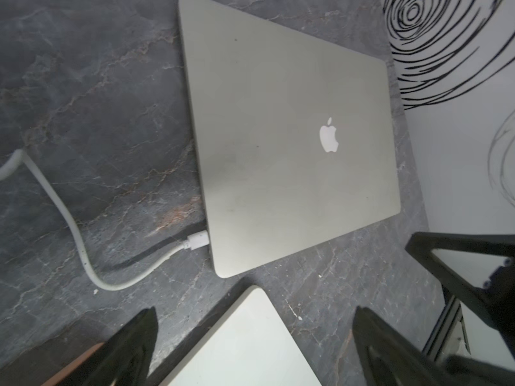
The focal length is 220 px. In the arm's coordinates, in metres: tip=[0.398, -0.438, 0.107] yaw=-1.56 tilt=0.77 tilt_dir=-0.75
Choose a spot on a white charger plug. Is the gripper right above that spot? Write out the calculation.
White charger plug: pixel (197, 239)
Where the gripper would land: (188, 269)
Offset right in the image ≈ 0.004 m
Offset up in the image ≈ 0.023 m
Image right, in the arm's axes = (cos(yaw), sin(yaw)) = (cos(-1.56), sin(-1.56)) = (0.011, -1.000)
Image up, in the arm's axes = (-sin(yaw), cos(yaw)) = (1.000, 0.011)
Move = offset right · image right + offset up · image up = 0.004 · (0.011, -1.000) + 0.023 · (1.000, 0.011) = (0.023, -0.004) m
Target = tip + move = (0.398, -0.438) + (0.023, -0.004) = (0.421, -0.442) m
Length of the move = √(0.023² + (-0.004)²) = 0.023 m
Lined up (within 0.02 m)? 0.023 ≥ 0.02, so no
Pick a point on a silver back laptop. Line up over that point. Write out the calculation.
Silver back laptop: pixel (281, 140)
Where the gripper would land: (188, 269)
Offset right in the image ≈ 0.083 m
Offset up in the image ≈ 0.107 m
Image right, in the arm's axes = (cos(yaw), sin(yaw)) = (cos(-1.56), sin(-1.56)) = (0.011, -1.000)
Image up, in the arm's axes = (-sin(yaw), cos(yaw)) = (1.000, 0.011)
Move = offset right · image right + offset up · image up = 0.083 · (0.011, -1.000) + 0.107 · (1.000, 0.011) = (0.108, -0.082) m
Target = tip + move = (0.398, -0.438) + (0.108, -0.082) = (0.506, -0.520) m
Length of the move = √(0.108² + (-0.082)²) = 0.136 m
Already lined up (within 0.02 m)? 0.136 ≥ 0.02, so no
